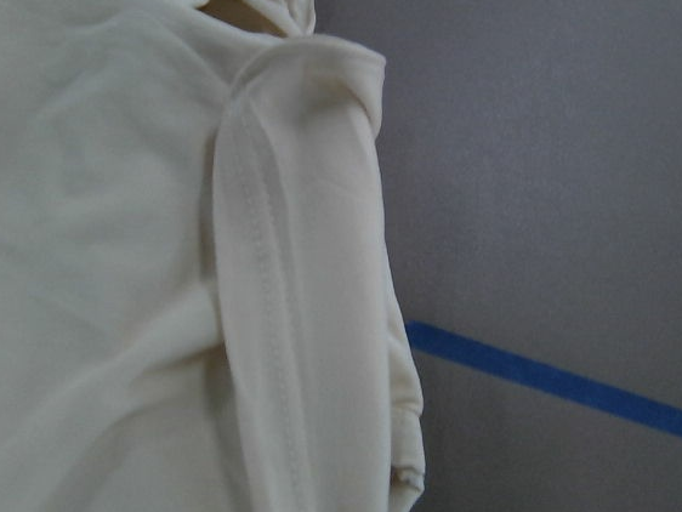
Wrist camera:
How much more remote from the camera is the spot at (606, 442) than the spot at (113, 419)?

The spot at (606, 442) sits 2.8 cm further back.

Where along the depth axis is the spot at (647, 488), counting from the camera?

It's roughly 19.7 cm from the lens.

What's the camera depth reading for the spot at (510, 66)?

Maybe 23.9 cm.

the camera and the spot at (102, 3) more than 50 cm apart?

No

dist the spot at (102, 3) to the spot at (47, 67)?

The distance is about 3.0 cm.

does the camera sit more than 34 cm from the spot at (170, 279)

No

Estimate depth: the spot at (47, 67).

The camera is 19.9 cm from the spot at (47, 67).

